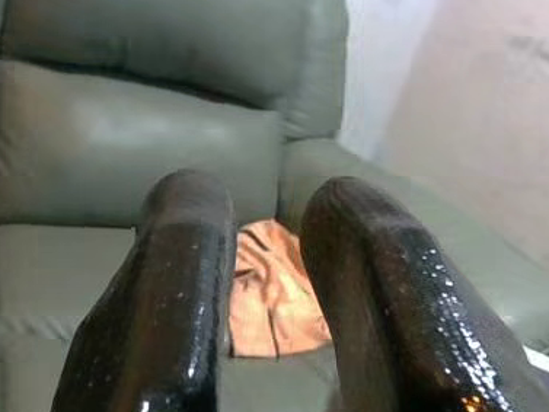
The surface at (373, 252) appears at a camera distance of 0.074 m.
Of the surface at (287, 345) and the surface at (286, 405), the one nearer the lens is the surface at (286, 405).
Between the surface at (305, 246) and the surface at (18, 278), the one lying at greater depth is the surface at (18, 278).
